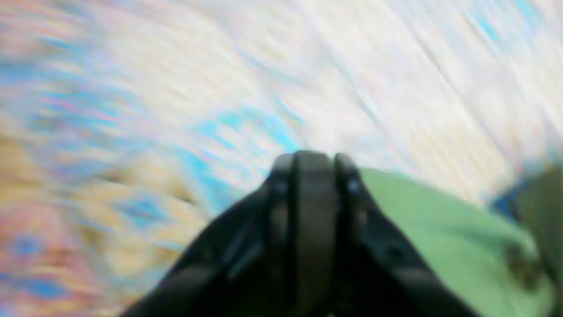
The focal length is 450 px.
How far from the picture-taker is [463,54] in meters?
0.46

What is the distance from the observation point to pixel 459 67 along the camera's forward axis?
1.483ft

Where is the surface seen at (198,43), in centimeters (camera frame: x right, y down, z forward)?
(-7.0, -9.6, 40.3)

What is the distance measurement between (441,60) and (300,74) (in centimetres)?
14.9

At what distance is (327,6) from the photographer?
457 millimetres

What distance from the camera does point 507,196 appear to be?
1.291ft

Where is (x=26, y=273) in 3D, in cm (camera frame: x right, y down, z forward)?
(-16.1, 7.4, 29.0)

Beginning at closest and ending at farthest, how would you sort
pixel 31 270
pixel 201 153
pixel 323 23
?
1. pixel 31 270
2. pixel 201 153
3. pixel 323 23

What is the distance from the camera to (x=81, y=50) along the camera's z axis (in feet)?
1.23

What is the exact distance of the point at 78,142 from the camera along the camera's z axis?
0.34 meters

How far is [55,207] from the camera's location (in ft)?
1.03

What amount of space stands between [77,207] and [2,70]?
121 millimetres

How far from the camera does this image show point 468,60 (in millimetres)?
458

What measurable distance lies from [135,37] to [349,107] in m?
0.19

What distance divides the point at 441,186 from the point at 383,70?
0.12 meters

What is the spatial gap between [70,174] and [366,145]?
0.23 metres

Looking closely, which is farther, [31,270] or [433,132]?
[433,132]

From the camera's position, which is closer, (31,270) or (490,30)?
(31,270)

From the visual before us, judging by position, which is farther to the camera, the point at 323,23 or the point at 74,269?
the point at 323,23

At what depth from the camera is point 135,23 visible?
0.40 m

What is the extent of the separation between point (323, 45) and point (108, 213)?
0.24m

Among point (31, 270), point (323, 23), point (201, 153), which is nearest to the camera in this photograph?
point (31, 270)

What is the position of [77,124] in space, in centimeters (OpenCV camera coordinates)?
(-14.8, -2.3, 34.5)
